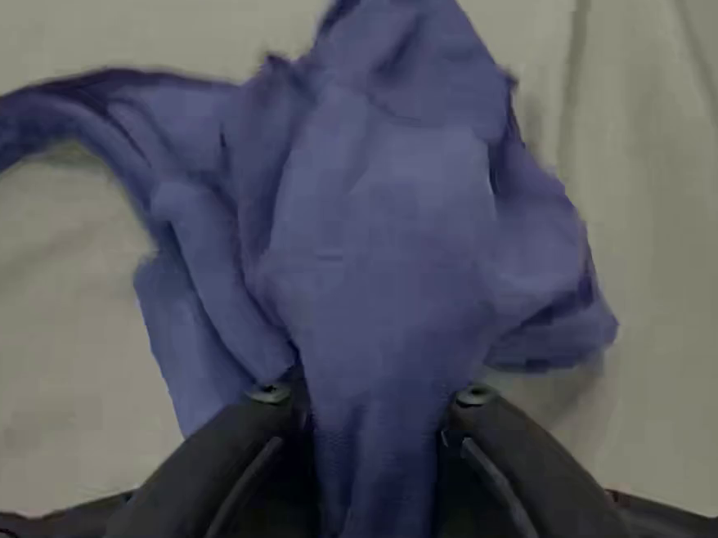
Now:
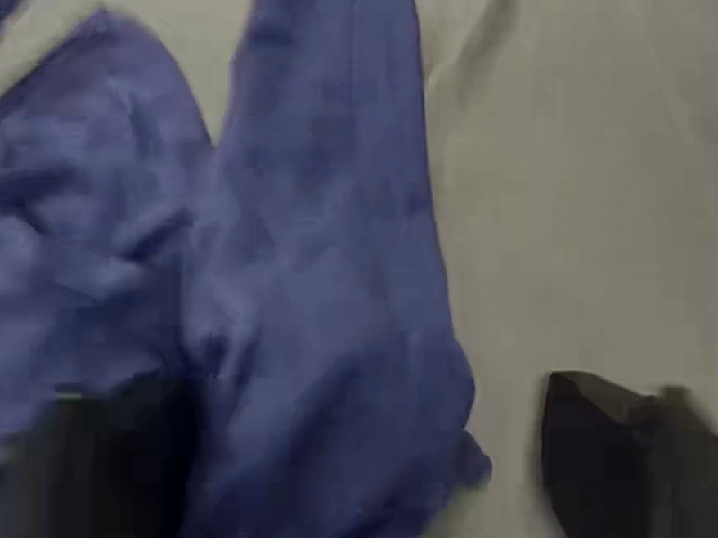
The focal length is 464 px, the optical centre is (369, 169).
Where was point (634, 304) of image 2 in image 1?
[658, 316]
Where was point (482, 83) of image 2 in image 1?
[540, 120]
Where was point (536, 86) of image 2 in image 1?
[585, 126]
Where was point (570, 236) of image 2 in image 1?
[609, 257]
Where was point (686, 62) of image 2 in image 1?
[713, 115]
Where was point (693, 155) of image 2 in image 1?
[714, 198]
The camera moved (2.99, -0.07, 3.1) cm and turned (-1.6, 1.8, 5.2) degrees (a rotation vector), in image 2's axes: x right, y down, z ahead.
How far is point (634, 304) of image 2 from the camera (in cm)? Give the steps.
In image 1: (658, 316)
Lens distortion: too large to triangulate
Depth ≈ 14.5 cm
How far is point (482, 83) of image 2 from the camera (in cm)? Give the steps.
In image 1: (540, 120)
Lens distortion: too large to triangulate
Depth ≈ 22.4 cm
